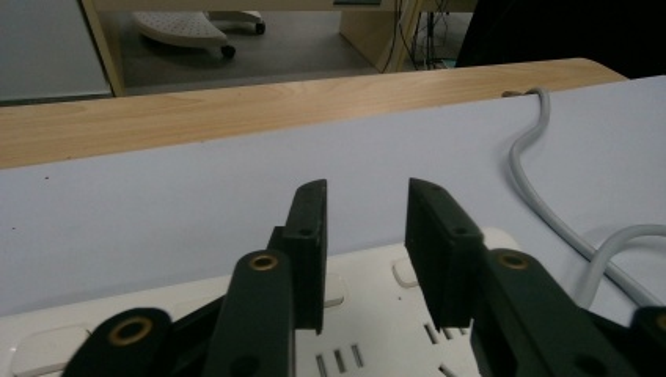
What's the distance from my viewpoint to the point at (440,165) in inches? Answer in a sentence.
It's 9.6 inches away.
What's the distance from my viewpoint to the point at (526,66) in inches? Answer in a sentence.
It's 17.9 inches away.
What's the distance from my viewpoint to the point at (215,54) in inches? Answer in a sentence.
It's 64.9 inches away.
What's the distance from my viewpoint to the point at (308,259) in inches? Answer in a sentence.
It's 3.0 inches away.
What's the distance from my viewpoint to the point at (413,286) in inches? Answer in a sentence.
It's 5.4 inches away.
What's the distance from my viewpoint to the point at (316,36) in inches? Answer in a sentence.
It's 77.6 inches away.
